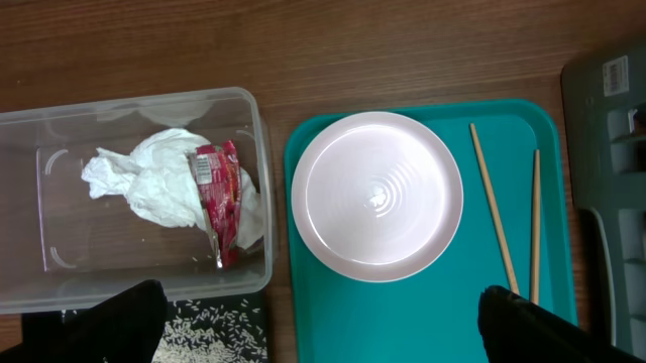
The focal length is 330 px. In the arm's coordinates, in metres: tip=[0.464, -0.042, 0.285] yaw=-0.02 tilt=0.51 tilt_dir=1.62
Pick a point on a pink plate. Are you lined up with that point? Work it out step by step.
Pink plate: pixel (378, 197)
Where the gripper would land: (331, 225)
Error right in the picture ≈ 0.053 m
Error up in the picture ≈ 0.033 m
Picture right, in the arm's axes = (cos(yaw), sin(yaw)) = (cos(-0.02), sin(-0.02)) = (1.000, -0.020)
Picture up, in the arm's axes = (-sin(yaw), cos(yaw)) = (0.020, 1.000)
Move = error right × picture right + error up × picture up = 0.053 × (1.000, -0.020) + 0.033 × (0.020, 1.000) = (0.054, 0.032) m
New position = tip + move = (0.464, -0.042) + (0.054, 0.032) = (0.518, -0.010) m
Length of the move = √(0.054² + 0.032²) = 0.063 m
Lined up (within 0.02 m)? 0.063 ≥ 0.02, so no
